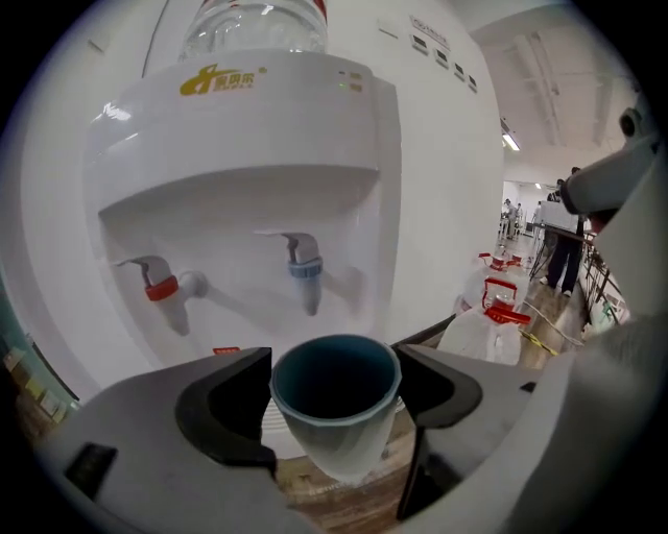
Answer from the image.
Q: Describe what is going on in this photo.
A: A gripper with black pads is holding a cup in front of a white water dispenser that has two taps. Large clear bottles with red handles stand on the floor to the right. Farther back, people are standing in a bright, white-walled room.
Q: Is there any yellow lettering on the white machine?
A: Yes, there is yellow lettering near its top.
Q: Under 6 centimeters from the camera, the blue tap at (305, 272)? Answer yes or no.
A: no
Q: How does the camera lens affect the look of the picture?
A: Fisheye distortion with dark corners
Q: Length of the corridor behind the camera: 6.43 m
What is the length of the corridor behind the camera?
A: 6.43 m
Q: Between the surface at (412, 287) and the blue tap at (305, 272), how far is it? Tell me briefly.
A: Around 61.2 centimeters, point to point.
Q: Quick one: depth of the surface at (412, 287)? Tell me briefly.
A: 60.5 centimeters, roughly.
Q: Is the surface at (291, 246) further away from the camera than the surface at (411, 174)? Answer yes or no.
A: no
